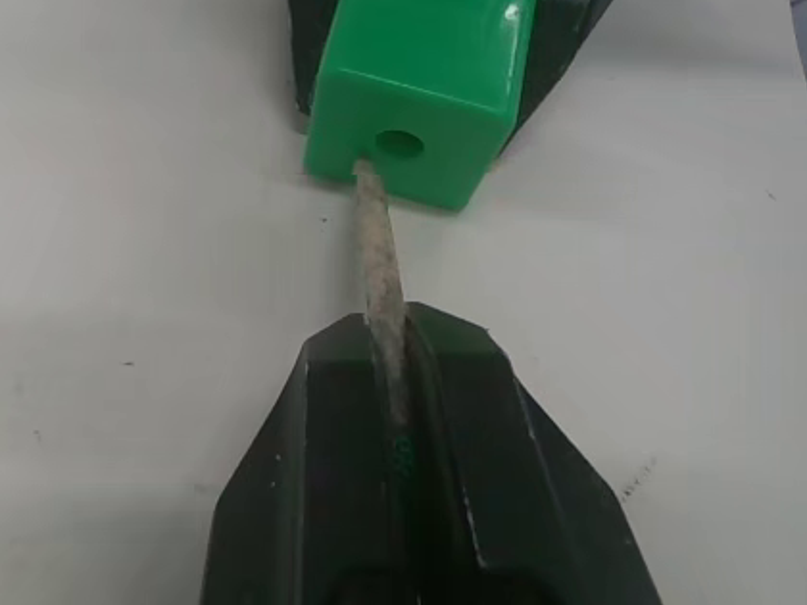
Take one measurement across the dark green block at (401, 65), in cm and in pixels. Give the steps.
Actual size ≈ 3.0 cm
Opposite edges: (325, 45), (520, 97)
Size in the image = √((520 - 325)² + (97 - 45)²) = 202 px
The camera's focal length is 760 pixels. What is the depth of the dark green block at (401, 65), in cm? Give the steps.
Distance = focal length · actual size / size in the image = 760 · 3.0 / 202 = 11.3 cm
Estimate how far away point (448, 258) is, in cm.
12.5
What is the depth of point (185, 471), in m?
0.106
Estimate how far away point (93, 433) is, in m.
0.108
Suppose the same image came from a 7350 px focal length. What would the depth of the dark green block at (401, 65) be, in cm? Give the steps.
Distance = focal length · actual size / size in the image = 7350 · 3.0 / 202 = 109.2 cm
